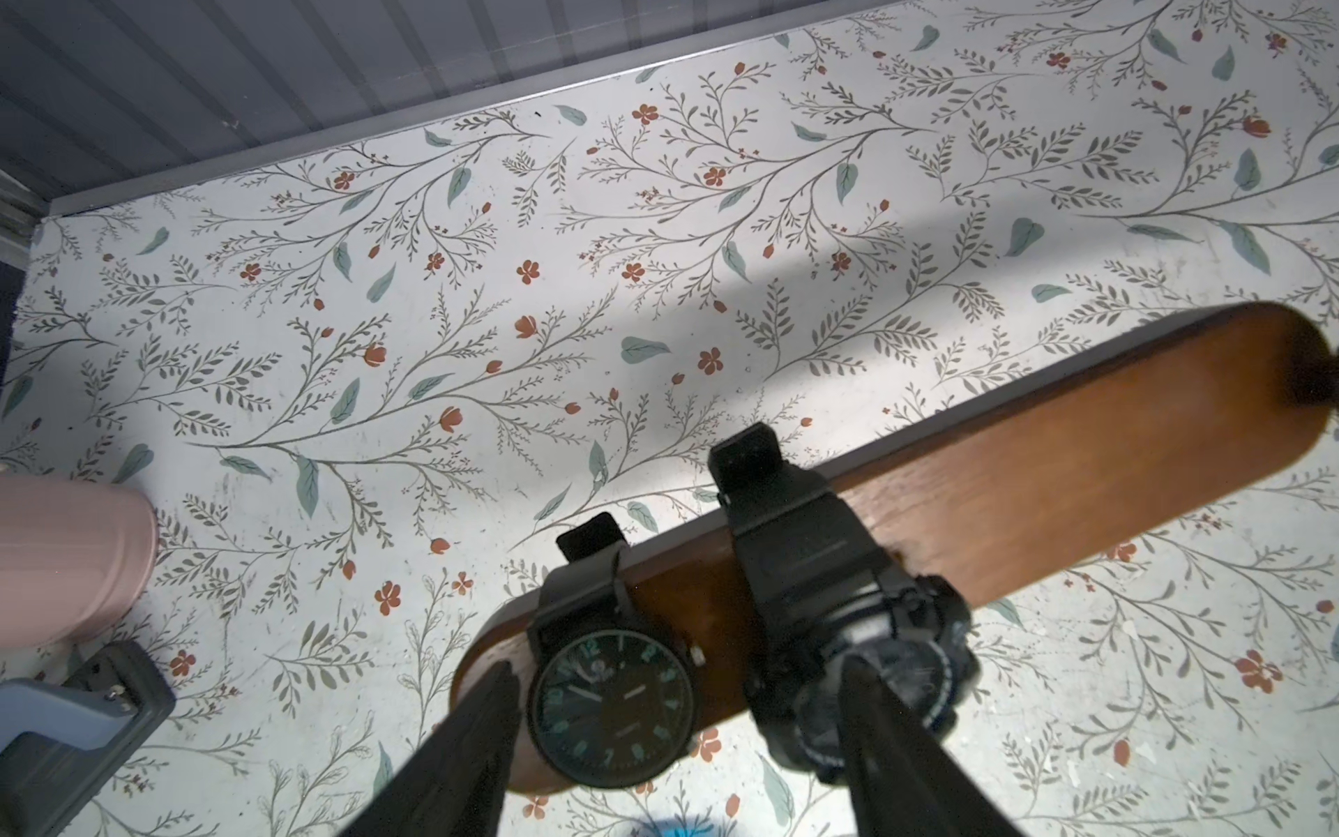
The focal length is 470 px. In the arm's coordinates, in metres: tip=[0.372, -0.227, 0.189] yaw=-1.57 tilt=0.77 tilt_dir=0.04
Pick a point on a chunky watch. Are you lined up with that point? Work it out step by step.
Chunky watch: at (839, 600)
Where the gripper would land if lowered straight down: (670, 674)
Offset right in the image ≈ 0.036 m
Offset up in the image ≈ 0.014 m
Image right, in the arm's axes = (cos(yaw), sin(yaw)) = (cos(-1.57), sin(-1.57)) = (0.001, -1.000)
Image up, in the arm's axes = (-sin(yaw), cos(yaw)) = (1.000, 0.001)
Move = offset right × image right + offset up × image up = 0.036 × (0.001, -1.000) + 0.014 × (1.000, 0.001) = (0.014, -0.036) m
Target = tip + move = (0.372, -0.227) + (0.014, -0.036) = (0.386, -0.263) m
Length of the move = √(0.014² + (-0.036)²) = 0.039 m
Lined up (within 0.02 m)? 0.039 ≥ 0.02, so no
